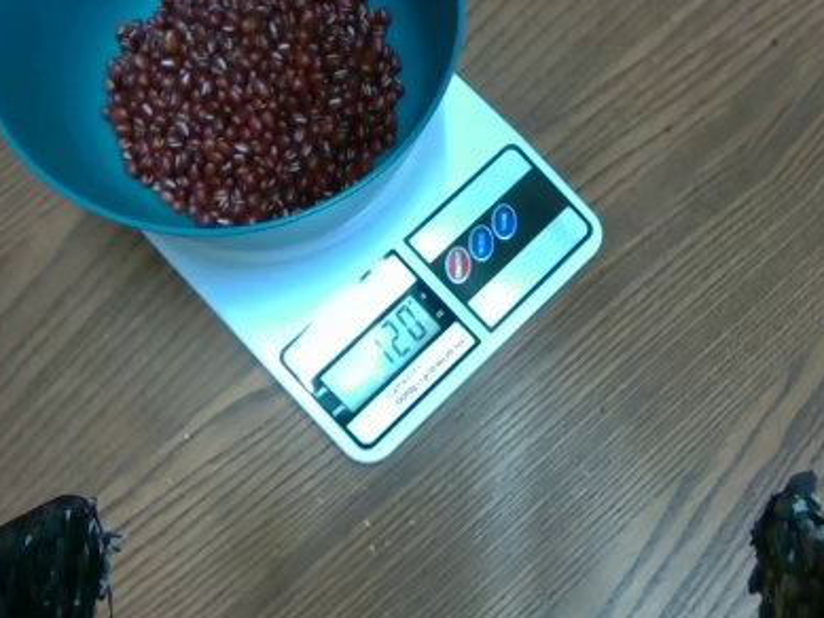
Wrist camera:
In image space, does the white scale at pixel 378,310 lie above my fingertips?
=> Yes
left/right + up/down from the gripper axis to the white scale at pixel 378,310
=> 2.6 cm to the left, 6.4 cm down
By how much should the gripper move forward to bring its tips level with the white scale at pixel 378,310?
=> Approx. 19.3 cm
